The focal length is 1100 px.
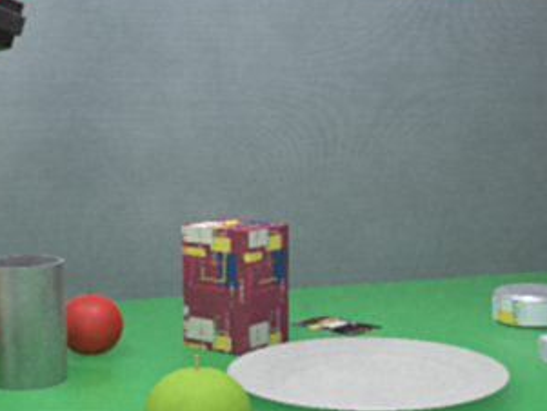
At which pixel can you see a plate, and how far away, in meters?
(367,373), 0.958 meters

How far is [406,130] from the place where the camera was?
4.605ft

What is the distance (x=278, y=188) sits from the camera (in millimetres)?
1358

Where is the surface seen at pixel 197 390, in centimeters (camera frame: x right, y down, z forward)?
(-4.9, 11.9, 70.5)

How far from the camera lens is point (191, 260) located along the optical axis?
3.487 feet

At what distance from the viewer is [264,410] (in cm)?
86.7

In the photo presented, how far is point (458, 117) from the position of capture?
1.43m

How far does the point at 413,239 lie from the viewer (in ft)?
4.67

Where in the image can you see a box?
[235,284]

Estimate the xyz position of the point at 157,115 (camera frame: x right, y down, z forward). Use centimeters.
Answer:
(-13.6, -10.5, 130.1)

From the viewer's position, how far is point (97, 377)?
0.97 meters

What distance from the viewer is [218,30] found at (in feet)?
4.31
